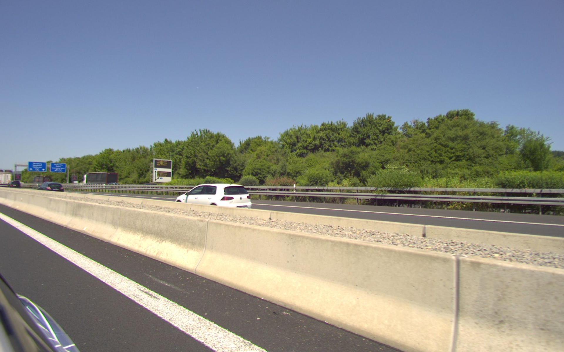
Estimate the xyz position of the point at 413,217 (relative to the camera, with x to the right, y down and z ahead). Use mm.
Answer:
(5753, 1761, 12412)

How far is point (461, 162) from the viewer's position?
3706 centimetres

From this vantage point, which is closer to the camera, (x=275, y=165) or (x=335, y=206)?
(x=335, y=206)

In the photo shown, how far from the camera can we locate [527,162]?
113 ft

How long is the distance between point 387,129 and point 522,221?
127ft

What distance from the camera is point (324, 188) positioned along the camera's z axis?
70.4 feet

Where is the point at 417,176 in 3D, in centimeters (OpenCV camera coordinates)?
(871, 8, 1824)

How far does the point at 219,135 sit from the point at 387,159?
43.0m

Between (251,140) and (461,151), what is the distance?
47.9m

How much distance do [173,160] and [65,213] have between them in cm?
7286

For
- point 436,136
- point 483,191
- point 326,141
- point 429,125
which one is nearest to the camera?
point 483,191

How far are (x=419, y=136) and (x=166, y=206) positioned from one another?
138 feet

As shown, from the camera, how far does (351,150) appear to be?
42.2 m

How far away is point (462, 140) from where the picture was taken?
38455mm

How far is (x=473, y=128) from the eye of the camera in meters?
39.1

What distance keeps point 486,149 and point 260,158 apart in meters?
38.7

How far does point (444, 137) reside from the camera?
128 feet

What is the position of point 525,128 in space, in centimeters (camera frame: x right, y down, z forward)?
(3954, -714, 4669)

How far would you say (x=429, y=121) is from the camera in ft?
153

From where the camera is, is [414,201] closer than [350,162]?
Yes

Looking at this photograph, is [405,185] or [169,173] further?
[169,173]

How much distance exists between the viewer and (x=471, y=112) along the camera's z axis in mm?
43995

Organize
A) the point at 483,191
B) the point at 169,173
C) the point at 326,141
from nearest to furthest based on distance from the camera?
the point at 483,191, the point at 326,141, the point at 169,173
